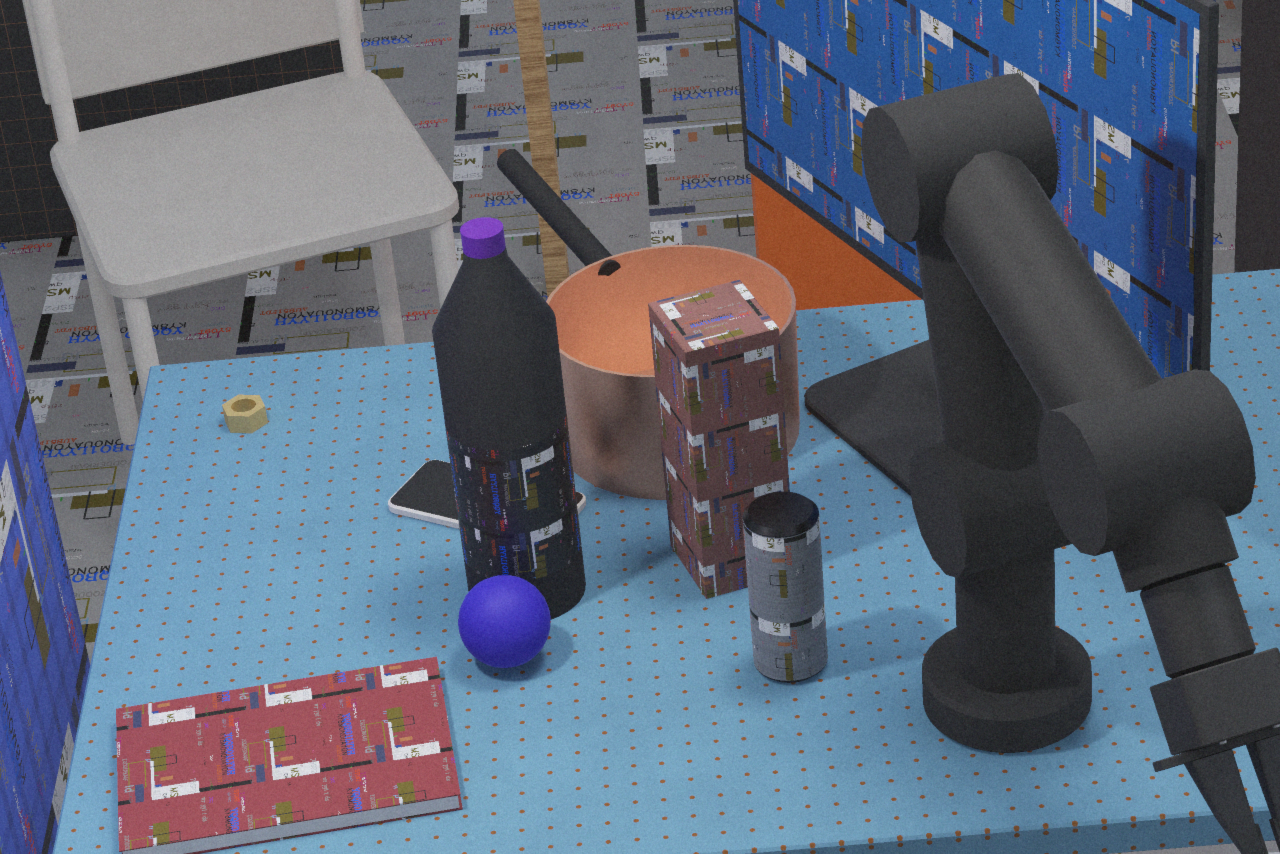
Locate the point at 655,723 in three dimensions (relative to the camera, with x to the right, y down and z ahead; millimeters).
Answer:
(11, 208, 2113)

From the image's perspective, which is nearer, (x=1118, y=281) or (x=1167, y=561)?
(x=1167, y=561)

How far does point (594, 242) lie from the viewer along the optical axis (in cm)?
245.0

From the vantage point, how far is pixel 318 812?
6.694 ft

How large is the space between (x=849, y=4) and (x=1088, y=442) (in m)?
0.678

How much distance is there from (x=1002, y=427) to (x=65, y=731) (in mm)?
1038

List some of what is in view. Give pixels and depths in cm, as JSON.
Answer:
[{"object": "can", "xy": [785, 586], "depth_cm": 208.8}, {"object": "nut", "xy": [245, 414], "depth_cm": 246.6}]

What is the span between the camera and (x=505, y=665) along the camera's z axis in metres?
2.158

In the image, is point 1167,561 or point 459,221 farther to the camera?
point 459,221

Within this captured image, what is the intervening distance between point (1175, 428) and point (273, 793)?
691 mm

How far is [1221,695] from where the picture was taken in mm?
1727

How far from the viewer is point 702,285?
8.056 feet

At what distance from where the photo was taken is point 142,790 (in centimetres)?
207.5

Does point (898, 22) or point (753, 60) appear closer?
point (898, 22)

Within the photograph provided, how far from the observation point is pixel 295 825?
2.038 m

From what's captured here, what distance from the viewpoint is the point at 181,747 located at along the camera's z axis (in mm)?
2112

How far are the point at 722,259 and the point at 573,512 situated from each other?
325mm

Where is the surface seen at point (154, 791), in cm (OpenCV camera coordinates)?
(-33.4, 25.1, 207.3)
